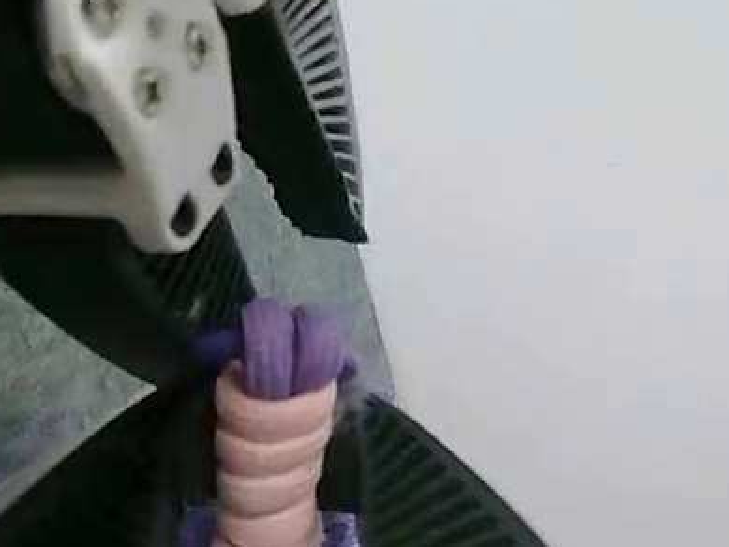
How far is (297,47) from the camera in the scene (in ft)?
0.442

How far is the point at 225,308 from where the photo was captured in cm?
13.7

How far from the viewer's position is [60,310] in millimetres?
117

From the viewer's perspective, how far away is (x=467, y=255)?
0.555 m

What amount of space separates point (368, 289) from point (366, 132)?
0.110 m

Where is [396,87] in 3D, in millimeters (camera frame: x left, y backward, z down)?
(-22, -575, -128)

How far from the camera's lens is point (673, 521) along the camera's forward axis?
1.656 ft

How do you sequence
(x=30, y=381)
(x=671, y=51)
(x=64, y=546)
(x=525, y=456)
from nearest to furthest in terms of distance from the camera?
(x=64, y=546) → (x=30, y=381) → (x=671, y=51) → (x=525, y=456)

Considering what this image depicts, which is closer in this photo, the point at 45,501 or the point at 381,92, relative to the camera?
the point at 45,501

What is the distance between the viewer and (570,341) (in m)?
0.526

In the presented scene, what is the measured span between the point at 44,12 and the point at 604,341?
47.4cm

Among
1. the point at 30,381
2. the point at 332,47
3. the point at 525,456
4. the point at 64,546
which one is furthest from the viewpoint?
the point at 525,456

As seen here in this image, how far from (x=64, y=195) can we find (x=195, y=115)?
0.018 m

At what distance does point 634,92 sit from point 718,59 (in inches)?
1.86

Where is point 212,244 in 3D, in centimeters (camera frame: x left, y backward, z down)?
(2.4, -13.3, -0.5)

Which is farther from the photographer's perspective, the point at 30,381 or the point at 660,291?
the point at 660,291

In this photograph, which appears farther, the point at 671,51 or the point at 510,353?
the point at 510,353

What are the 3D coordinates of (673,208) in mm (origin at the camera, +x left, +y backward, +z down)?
(-177, -493, -37)

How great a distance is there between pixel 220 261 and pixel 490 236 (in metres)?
0.425

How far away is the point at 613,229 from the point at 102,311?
0.435m

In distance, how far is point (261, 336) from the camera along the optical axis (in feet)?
0.327

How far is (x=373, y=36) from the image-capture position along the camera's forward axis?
581mm

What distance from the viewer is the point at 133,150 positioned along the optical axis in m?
0.092
